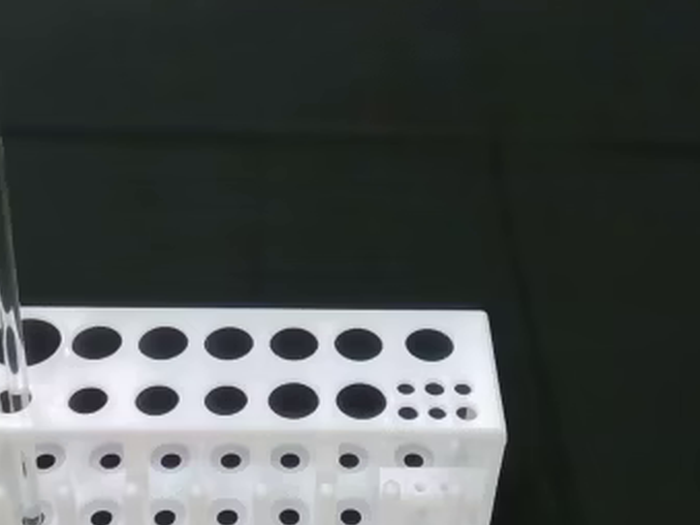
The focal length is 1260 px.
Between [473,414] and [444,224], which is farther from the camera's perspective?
[444,224]

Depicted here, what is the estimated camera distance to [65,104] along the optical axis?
810mm

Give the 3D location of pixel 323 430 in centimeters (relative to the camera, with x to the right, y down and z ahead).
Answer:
(-1.1, 6.9, 52.1)

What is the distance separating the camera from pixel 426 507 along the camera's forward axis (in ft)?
1.853

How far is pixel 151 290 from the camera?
0.696 m

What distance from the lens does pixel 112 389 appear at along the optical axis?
53.2 cm

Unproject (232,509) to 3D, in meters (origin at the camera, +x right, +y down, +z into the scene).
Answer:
(-0.055, 0.115, 0.594)

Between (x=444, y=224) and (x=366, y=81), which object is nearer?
(x=444, y=224)

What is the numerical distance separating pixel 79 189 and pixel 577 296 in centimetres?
29.9

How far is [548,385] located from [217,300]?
0.603ft

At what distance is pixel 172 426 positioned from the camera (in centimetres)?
51.9

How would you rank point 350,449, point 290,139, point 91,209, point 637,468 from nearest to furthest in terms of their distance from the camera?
point 350,449 < point 637,468 < point 91,209 < point 290,139

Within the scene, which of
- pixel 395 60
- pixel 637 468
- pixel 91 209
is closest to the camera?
pixel 637 468

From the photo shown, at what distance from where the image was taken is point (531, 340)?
26.98 inches

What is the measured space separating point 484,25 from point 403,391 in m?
0.437

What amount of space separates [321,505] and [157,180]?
0.913ft

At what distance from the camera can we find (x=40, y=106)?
807 millimetres

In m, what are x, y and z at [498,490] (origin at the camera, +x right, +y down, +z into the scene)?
(0.071, 0.110, 0.613)

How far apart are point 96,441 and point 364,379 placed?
4.51 inches

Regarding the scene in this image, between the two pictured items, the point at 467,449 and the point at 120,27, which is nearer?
the point at 467,449

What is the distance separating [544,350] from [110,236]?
25.3cm

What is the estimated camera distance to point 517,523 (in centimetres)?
60.1

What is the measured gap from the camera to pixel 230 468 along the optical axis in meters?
0.547
